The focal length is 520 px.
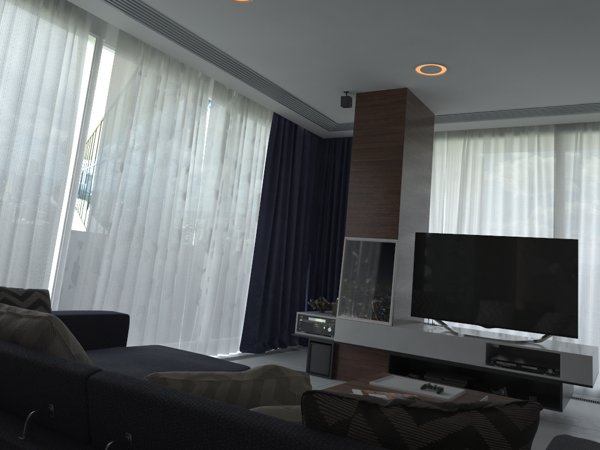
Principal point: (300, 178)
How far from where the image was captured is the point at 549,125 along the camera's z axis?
17.4 ft

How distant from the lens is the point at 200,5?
136 inches

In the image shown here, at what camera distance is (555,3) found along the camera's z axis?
3032 mm

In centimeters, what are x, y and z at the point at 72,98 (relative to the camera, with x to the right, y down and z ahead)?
(-163, -58, 372)

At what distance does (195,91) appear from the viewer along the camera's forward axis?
15.3 ft

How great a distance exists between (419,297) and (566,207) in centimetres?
193

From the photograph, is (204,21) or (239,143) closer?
(204,21)

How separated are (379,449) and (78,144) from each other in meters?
3.57

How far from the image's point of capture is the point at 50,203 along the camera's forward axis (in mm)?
3551

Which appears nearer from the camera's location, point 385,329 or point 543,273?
point 543,273

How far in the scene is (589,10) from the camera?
307 cm

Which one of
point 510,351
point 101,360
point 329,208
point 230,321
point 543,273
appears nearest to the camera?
point 101,360

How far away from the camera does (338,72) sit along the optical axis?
14.4ft

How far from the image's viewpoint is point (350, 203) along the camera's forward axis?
15.2ft

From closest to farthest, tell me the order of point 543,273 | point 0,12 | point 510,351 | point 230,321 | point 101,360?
point 101,360, point 0,12, point 543,273, point 510,351, point 230,321

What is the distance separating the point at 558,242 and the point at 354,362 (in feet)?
6.14

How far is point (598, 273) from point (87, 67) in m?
4.78

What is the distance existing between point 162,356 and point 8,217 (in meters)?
1.40

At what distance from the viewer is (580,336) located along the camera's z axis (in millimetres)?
4772

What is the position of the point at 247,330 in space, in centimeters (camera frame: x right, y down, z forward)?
(-54, 156, 532)

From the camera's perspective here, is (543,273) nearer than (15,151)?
No

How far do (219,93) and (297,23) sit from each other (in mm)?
1624

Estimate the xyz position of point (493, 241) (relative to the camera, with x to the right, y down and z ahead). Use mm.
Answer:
(1526, 496, 4079)
